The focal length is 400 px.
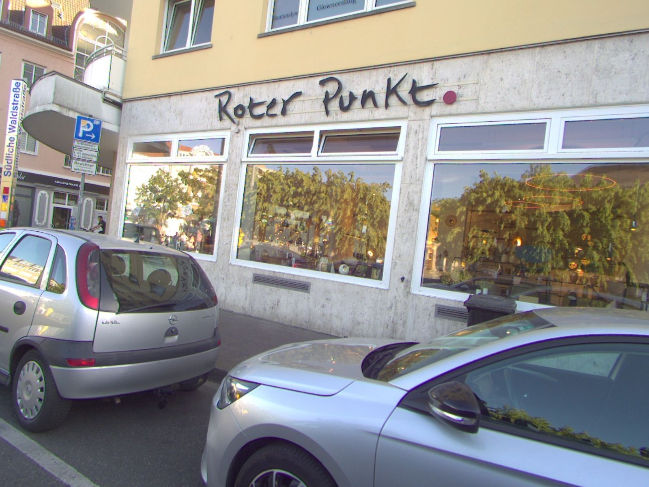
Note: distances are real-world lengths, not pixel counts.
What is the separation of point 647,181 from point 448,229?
13.9 feet

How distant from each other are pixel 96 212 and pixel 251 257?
69.3ft

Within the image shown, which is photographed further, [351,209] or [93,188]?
[93,188]

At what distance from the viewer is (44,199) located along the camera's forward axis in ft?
75.2

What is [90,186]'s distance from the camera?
24442mm

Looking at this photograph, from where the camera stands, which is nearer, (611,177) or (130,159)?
(611,177)

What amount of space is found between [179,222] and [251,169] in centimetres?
237

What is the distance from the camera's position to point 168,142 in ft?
29.4

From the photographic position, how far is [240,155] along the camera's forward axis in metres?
7.86

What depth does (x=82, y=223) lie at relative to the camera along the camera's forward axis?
2432 cm

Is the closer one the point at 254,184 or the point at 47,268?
the point at 47,268

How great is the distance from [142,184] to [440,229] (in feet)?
26.3

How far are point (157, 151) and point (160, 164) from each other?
171 centimetres

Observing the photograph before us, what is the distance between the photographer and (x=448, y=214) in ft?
37.1

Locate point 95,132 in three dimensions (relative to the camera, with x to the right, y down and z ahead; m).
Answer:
(-4.12, -1.94, 7.06)

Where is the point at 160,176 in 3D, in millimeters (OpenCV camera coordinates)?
(-4365, -1714, 10492)

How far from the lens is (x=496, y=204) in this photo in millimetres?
14647

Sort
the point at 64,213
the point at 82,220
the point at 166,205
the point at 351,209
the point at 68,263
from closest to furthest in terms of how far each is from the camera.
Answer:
1. the point at 68,263
2. the point at 166,205
3. the point at 351,209
4. the point at 82,220
5. the point at 64,213

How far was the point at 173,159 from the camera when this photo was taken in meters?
8.79

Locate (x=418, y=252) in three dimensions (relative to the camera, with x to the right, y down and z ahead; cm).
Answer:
(143, 14, 619)

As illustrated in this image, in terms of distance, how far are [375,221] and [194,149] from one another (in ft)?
45.9

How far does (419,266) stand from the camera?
6186 millimetres

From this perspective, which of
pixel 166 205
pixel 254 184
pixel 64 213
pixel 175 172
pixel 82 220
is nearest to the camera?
pixel 254 184
